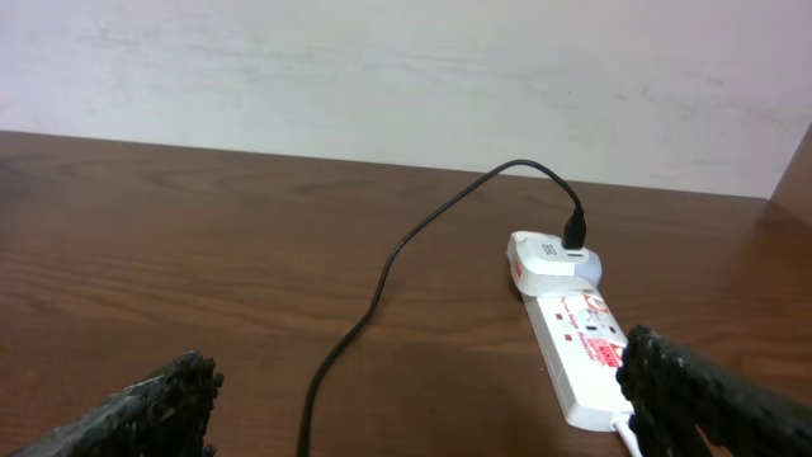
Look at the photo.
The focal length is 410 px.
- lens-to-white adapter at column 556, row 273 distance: 33.3cm.
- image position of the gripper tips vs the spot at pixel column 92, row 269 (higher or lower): Lower.
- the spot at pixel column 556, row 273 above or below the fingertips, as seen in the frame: Above.
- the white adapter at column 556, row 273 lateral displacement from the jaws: Right 12.3cm.
